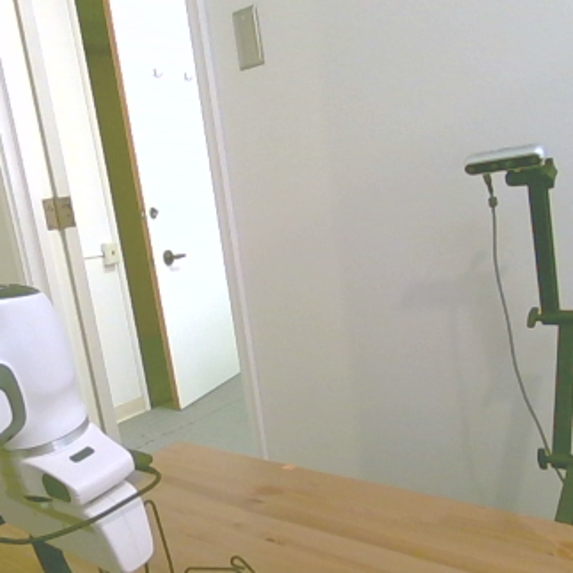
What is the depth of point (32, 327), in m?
0.568
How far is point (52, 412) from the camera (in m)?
0.593
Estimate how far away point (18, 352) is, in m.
0.562
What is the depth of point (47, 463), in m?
0.589
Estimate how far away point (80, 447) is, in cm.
60.8
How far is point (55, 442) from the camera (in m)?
0.596
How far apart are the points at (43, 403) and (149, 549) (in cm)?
15.8
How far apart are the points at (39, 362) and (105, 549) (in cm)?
17.0
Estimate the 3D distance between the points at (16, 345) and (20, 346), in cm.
0.3
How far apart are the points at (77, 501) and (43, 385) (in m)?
0.099
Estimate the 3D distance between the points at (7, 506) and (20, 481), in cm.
11.3
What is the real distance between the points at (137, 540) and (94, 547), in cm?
4.2
